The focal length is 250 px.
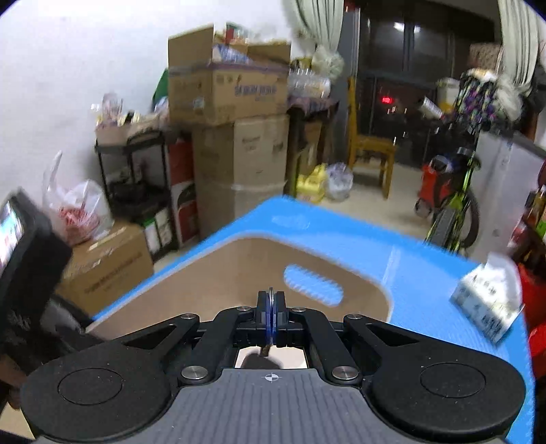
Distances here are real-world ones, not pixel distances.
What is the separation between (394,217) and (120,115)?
1.730 m

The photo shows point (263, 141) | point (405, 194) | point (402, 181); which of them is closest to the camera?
point (263, 141)

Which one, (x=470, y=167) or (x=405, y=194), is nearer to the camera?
(x=470, y=167)

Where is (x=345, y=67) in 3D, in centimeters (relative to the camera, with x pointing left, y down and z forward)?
(-63.6, -150.2, 177.5)

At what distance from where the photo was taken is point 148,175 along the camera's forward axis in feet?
3.553

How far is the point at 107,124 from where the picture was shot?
2.585ft

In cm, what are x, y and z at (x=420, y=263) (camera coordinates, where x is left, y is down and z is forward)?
(-31.1, 4.8, 46.7)

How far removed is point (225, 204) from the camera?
1060 mm

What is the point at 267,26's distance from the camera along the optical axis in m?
1.317

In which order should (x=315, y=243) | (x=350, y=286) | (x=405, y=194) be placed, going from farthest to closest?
(x=405, y=194) → (x=315, y=243) → (x=350, y=286)

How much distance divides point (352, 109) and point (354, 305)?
182.4 centimetres

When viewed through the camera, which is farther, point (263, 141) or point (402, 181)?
point (402, 181)

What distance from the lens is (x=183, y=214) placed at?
1.175 m

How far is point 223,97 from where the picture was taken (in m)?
0.763

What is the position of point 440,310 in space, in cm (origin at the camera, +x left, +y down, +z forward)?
(-29.1, 12.1, 35.8)

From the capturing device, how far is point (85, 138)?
0.878m

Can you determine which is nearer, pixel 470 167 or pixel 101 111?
pixel 470 167

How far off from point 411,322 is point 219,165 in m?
0.874

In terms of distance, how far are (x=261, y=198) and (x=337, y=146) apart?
51.45 inches

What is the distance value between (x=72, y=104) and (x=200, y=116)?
0.660 metres

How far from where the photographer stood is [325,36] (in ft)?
4.442

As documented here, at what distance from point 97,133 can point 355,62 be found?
2.067 m

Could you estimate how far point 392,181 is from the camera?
88.99 inches
